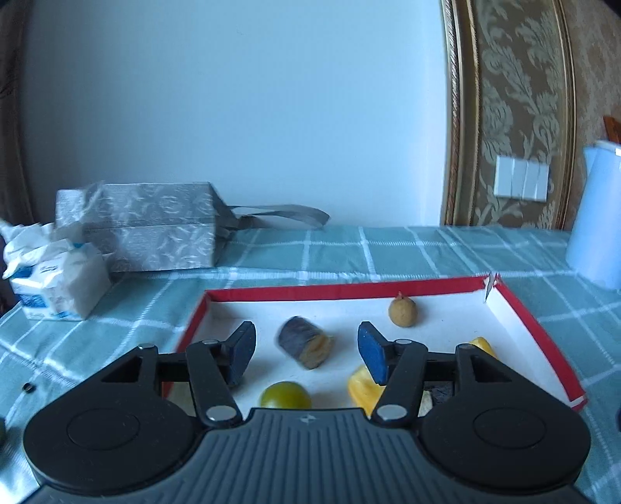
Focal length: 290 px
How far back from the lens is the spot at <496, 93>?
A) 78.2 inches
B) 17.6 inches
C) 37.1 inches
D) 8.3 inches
B)
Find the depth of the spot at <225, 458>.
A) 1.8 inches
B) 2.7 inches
A)
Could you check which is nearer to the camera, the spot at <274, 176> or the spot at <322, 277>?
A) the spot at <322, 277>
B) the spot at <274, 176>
A)
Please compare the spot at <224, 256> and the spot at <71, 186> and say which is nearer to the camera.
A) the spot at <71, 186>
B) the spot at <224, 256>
B)
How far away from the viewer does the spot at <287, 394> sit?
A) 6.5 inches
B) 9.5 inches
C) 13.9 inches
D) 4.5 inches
A)
